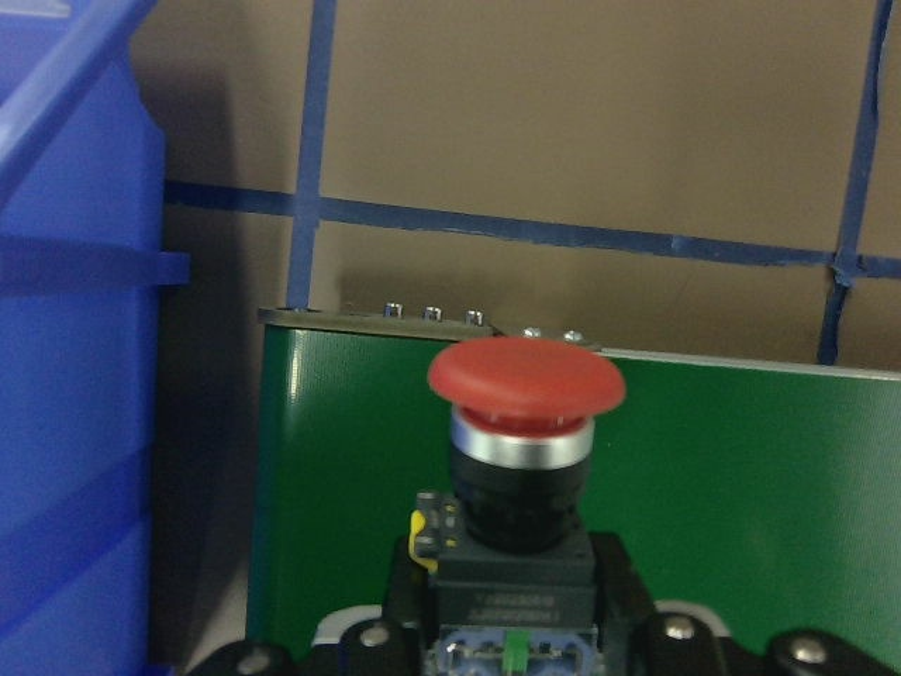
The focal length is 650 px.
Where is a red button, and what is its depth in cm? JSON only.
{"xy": [514, 386], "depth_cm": 13.0}
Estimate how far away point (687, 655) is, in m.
0.104
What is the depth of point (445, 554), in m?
0.133
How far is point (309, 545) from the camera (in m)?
0.229
